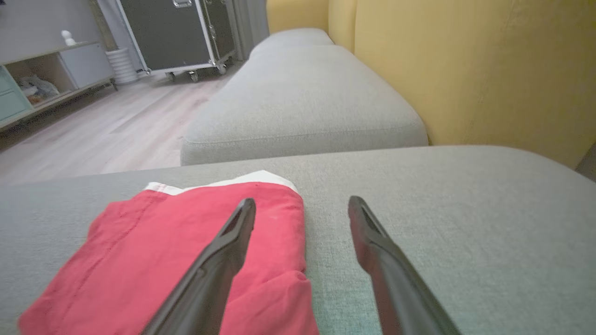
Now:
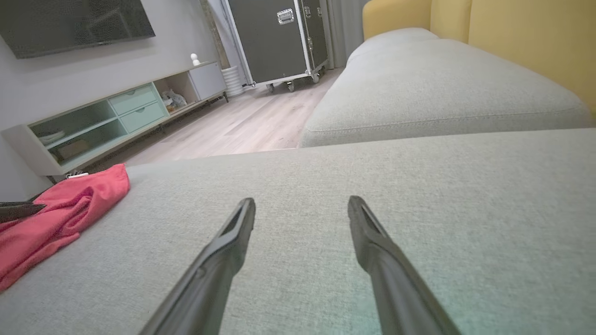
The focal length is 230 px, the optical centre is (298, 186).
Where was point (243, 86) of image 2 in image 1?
[137, 72]
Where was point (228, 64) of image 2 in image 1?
[115, 45]
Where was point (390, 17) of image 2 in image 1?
[292, 15]
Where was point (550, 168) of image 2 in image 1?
[361, 196]
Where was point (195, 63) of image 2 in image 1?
[69, 43]
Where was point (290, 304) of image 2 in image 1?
out of view
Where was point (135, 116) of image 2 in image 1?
out of view
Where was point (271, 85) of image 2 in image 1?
[171, 74]
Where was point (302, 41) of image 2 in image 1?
[203, 29]
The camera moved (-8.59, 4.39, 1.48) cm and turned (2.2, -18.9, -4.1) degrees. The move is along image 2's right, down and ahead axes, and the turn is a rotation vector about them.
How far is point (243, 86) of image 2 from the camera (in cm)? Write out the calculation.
Match in image 1: (137, 72)
Lens distortion: small
Corrected for the turn = (137, 72) rotated by (-2.2, 18.9, 4.1) degrees = (240, 91)
Disparity in y = 91 - 86 = 5 px, too small to triangulate
Depth: about 323.0 cm
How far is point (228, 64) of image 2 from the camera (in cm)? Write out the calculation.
Match in image 1: (115, 45)
Lens distortion: too large to triangulate
Depth: about 302.8 cm
